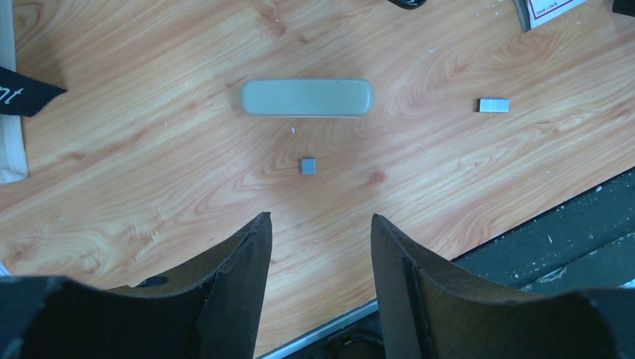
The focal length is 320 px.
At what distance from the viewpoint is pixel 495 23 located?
0.967ft

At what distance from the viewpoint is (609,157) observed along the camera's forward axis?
328mm

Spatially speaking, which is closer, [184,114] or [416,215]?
[184,114]

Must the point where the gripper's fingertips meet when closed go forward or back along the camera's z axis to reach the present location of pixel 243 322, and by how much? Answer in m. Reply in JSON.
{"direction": "back", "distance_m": 0.055}

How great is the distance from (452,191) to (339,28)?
0.619ft

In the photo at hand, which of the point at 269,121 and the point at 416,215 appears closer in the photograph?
the point at 269,121

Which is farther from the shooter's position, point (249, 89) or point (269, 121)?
point (269, 121)

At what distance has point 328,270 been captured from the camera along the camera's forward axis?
1.063 ft

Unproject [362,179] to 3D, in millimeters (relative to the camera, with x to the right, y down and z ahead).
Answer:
(37, -2, 310)

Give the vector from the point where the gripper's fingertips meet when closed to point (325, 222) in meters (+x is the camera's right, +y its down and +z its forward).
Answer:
(0.003, 0.022, 0.165)

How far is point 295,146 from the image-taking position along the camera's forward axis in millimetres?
299

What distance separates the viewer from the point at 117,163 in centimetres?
28.8

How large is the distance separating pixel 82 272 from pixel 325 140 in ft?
0.86

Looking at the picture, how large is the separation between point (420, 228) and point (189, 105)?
24.7 centimetres

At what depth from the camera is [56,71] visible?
0.27 m

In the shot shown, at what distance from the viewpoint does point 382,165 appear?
1.015ft

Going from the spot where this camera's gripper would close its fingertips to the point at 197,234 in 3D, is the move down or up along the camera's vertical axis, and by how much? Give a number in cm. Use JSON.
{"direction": "down", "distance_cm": 3.2}

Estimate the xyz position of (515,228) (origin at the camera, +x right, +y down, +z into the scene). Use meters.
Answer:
(0.201, 0.048, 0.336)

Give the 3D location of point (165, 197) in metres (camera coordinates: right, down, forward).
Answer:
(-0.146, 0.014, 0.297)

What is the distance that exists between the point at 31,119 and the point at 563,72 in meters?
0.49

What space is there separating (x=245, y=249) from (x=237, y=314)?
1.9 cm

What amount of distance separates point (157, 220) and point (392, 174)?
22.5 cm

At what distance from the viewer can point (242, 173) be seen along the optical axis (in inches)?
11.79

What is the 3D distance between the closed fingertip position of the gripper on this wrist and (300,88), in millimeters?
134

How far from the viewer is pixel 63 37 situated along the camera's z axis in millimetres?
266

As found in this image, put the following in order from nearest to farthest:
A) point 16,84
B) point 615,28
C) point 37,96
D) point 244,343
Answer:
point 244,343
point 16,84
point 37,96
point 615,28

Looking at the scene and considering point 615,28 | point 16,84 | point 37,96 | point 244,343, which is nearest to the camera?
point 244,343
